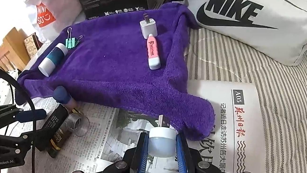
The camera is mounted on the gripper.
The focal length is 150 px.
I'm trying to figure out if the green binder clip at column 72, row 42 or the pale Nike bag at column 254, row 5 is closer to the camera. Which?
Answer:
The pale Nike bag, it seems.
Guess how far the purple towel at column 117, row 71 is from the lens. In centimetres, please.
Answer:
20.9 cm.
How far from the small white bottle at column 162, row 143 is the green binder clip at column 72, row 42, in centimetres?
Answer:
Close to 32.7 cm.
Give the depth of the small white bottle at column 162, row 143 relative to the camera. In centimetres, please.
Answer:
That's 10.6 cm.
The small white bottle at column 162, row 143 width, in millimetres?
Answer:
Close to 21 mm.
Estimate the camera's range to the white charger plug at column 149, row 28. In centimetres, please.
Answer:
About 23.4 cm from the camera.
